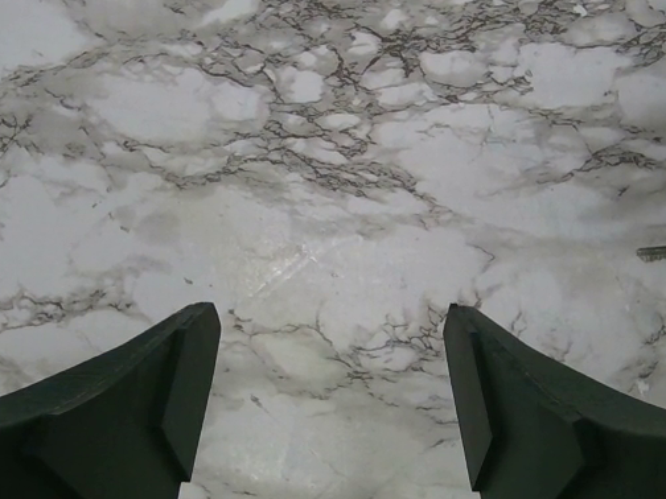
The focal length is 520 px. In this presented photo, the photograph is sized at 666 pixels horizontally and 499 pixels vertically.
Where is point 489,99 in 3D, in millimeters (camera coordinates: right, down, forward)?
(94, -90, 307)

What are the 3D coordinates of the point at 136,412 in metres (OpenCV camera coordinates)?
(-0.036, 0.030, 0.095)

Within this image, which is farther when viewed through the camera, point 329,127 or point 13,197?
point 13,197

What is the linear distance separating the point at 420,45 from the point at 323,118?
7.5cm

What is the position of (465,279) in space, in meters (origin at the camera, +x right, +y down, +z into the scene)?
(0.077, 0.017, 0.298)

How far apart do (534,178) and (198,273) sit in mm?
209

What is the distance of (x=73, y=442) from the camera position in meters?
0.075

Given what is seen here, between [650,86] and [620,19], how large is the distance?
0.045 meters

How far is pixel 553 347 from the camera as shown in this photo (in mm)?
287

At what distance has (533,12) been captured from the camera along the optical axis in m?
0.308

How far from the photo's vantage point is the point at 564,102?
0.984ft

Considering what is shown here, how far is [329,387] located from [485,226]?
0.131m

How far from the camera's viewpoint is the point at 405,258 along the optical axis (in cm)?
30.4

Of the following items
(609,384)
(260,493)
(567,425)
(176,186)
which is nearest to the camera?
(567,425)

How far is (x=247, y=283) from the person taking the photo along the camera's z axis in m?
0.316

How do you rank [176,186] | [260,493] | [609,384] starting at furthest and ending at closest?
[176,186] → [260,493] → [609,384]

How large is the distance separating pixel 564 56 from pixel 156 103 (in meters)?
0.255

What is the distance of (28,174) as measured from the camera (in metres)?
0.344

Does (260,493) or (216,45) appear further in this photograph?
(216,45)

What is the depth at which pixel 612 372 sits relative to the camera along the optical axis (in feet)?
0.923

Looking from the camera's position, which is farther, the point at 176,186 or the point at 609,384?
the point at 176,186

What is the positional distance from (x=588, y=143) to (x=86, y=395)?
0.974ft

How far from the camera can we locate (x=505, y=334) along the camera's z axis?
113 mm
